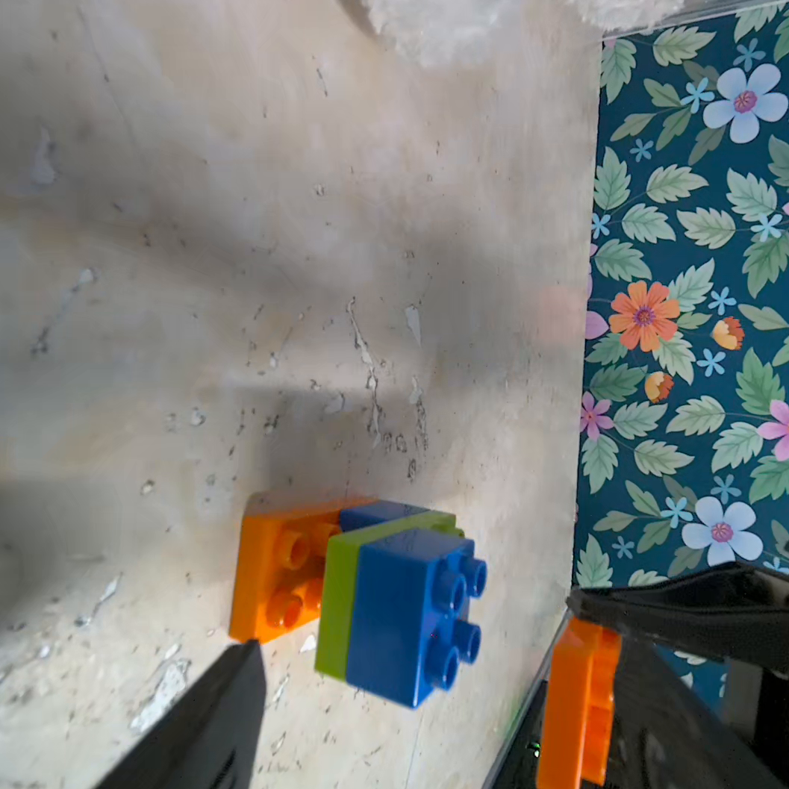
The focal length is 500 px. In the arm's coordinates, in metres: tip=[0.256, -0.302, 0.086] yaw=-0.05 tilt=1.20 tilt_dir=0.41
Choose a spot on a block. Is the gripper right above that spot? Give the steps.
Block: pixel (414, 640)
Where the gripper would land: (178, 596)
Error right in the picture ≈ 0.016 m
Error up in the picture ≈ -0.006 m
Picture right, in the arm's axes = (cos(yaw), sin(yaw)) = (cos(-0.05), sin(-0.05)) = (0.999, -0.050)
Picture up, in the arm's axes = (-sin(yaw), cos(yaw)) = (0.050, 0.999)
Move = error right × picture right + error up × picture up = 0.016 × (0.999, -0.050) + (-0.006) × (0.050, 0.999) = (0.016, -0.007) m
Goal = tip + move = (0.256, -0.302) + (0.016, -0.007) = (0.272, -0.309) m
Length of the move = √(0.016² + (-0.007)²) = 0.017 m
Lined up (within 0.02 m)? 0.017 < 0.02, so yes
